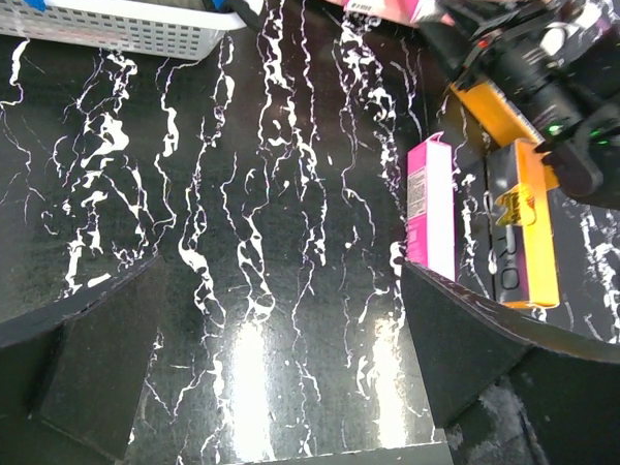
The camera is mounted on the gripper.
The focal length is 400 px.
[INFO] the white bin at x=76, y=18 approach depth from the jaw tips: 258 mm.
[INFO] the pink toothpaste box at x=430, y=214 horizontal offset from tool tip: Right: 145 mm.
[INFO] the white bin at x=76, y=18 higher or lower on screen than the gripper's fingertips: Higher.
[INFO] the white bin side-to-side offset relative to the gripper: Left: 176 mm.
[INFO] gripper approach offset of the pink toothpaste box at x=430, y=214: 194 mm.
